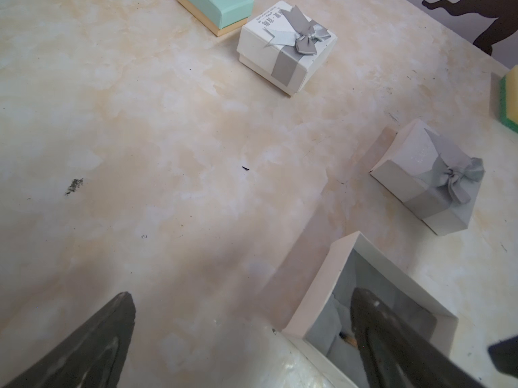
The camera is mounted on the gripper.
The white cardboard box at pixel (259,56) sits 206 millimetres from the gripper's fingertips.
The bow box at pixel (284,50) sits 197 millimetres from the gripper's fingertips.
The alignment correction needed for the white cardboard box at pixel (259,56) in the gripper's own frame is 18 millimetres right and 85 millimetres up.
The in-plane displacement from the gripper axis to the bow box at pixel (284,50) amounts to 39 millimetres right and 90 millimetres up.
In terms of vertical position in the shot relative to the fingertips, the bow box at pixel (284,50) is further up.
